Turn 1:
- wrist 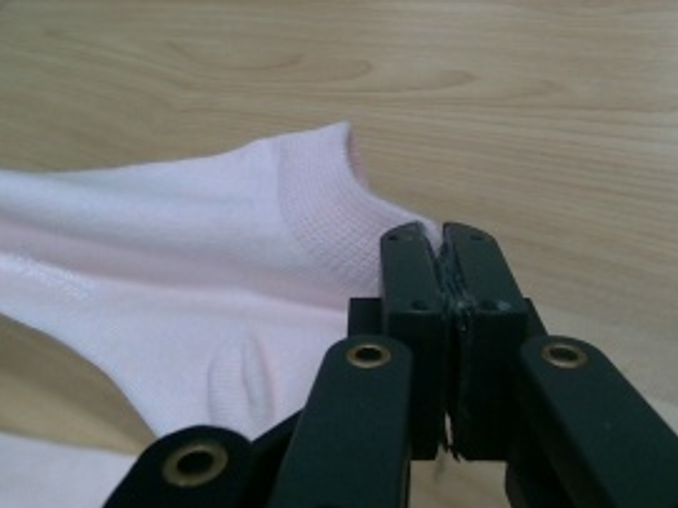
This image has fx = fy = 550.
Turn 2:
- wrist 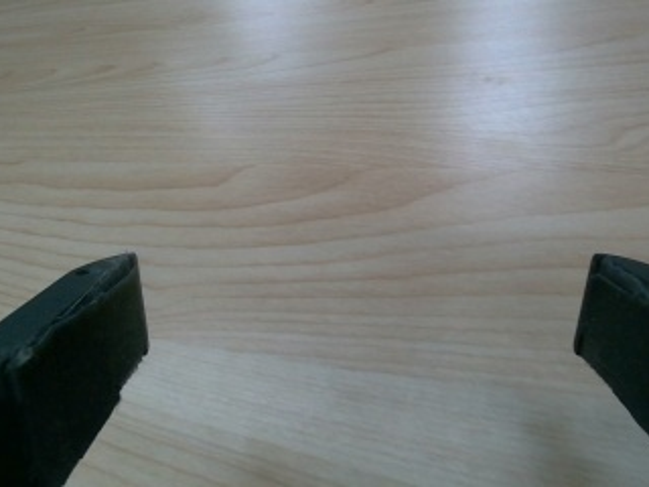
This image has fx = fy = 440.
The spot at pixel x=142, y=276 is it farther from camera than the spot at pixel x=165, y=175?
No.
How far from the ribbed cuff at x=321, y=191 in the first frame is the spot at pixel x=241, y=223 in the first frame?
About 2.0 centimetres.
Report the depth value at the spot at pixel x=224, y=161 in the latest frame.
About 20.1 centimetres.
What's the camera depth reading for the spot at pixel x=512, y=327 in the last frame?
About 12.6 centimetres.
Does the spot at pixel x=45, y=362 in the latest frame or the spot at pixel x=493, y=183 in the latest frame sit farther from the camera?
The spot at pixel x=493, y=183 in the latest frame.
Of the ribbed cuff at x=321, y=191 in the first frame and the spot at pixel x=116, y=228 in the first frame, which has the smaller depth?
The ribbed cuff at x=321, y=191 in the first frame.
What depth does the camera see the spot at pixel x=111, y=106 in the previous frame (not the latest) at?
About 30.1 centimetres.
